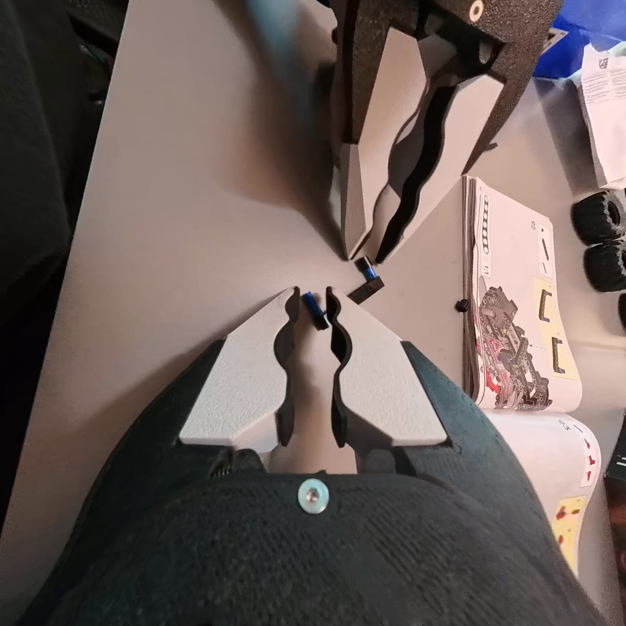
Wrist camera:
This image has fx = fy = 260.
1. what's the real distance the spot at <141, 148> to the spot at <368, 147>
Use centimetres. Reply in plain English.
A straight line from the spot at <141, 148> to the spot at <368, 147> would be 11.5 centimetres long.
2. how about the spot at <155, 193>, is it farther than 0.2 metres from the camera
No
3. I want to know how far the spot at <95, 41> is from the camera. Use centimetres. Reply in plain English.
The spot at <95, 41> has a depth from the camera of 15.8 centimetres.
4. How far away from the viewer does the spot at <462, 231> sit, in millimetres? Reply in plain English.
From the viewpoint of this photo, the spot at <462, 231> is 224 millimetres away.
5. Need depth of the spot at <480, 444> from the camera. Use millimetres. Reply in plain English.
Measured from the camera, the spot at <480, 444> is 62 millimetres away.
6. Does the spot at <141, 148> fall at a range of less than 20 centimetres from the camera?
Yes
